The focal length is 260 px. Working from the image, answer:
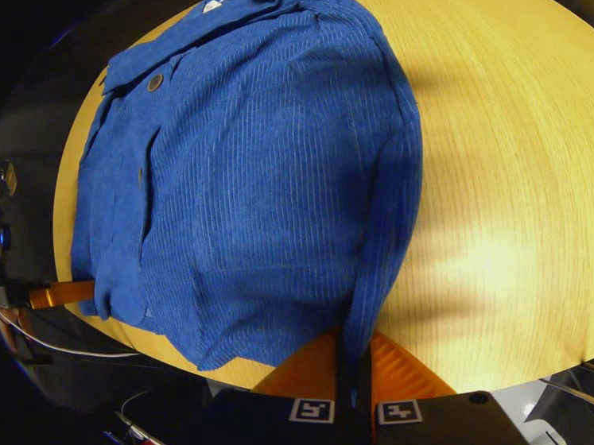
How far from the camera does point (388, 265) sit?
0.383ft

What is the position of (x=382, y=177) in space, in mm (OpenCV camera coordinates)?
(42, -26, 119)

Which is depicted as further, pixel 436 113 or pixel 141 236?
pixel 141 236

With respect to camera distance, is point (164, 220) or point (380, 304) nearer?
point (380, 304)

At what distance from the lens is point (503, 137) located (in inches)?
4.20

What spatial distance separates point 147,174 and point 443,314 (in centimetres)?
23.2

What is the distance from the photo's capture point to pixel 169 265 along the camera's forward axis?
0.534ft

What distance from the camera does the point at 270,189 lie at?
5.43 inches

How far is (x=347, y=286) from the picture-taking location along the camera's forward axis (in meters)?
0.125

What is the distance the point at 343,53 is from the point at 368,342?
0.630ft

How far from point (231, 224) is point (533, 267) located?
18.1 centimetres

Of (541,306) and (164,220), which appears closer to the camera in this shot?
(541,306)

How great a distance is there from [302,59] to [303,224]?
12.2 cm

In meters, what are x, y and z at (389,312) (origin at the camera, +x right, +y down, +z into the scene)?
(0.052, 0.060, 0.132)

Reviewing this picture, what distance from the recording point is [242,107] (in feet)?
0.486

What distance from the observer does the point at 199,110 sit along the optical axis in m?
0.162

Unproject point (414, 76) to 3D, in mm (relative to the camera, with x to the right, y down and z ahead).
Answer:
(71, -112, 129)

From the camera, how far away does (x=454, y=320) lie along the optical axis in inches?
4.60

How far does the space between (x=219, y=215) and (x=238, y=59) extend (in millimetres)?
140

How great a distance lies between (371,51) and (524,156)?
119 millimetres

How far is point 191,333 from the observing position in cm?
16.3
